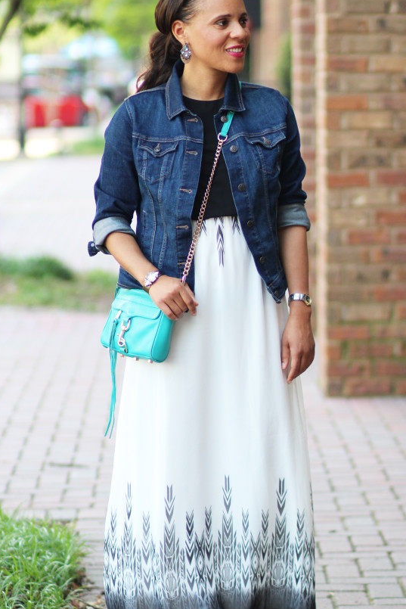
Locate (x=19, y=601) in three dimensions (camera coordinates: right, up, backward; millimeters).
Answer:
(-626, -1009, -3576)

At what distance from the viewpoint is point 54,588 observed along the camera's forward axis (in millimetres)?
3578

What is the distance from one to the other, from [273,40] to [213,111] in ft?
52.7

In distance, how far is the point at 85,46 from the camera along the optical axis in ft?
163

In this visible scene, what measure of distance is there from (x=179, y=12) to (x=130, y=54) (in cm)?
4964

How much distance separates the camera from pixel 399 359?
6310 mm

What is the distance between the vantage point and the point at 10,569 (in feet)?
12.2

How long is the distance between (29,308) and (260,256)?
623cm

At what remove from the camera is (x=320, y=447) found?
215 inches

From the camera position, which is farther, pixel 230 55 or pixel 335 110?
pixel 335 110

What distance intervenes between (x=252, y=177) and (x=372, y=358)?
139 inches

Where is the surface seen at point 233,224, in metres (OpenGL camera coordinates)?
(0.08, 0.23, -2.97)

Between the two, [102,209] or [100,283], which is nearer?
[102,209]

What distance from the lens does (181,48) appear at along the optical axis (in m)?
3.04

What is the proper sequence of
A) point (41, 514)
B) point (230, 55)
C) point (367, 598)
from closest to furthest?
point (230, 55) < point (367, 598) < point (41, 514)

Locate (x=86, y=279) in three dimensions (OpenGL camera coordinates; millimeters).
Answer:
(-1138, 244, -10312)

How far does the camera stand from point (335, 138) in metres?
6.06

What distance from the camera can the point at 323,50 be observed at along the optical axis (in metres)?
6.07

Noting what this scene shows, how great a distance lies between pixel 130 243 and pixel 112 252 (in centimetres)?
8

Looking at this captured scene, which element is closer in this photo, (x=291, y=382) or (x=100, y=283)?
(x=291, y=382)

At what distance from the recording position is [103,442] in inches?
219

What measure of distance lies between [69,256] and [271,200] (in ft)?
30.3

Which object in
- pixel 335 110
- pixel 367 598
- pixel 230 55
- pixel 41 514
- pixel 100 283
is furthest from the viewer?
pixel 100 283
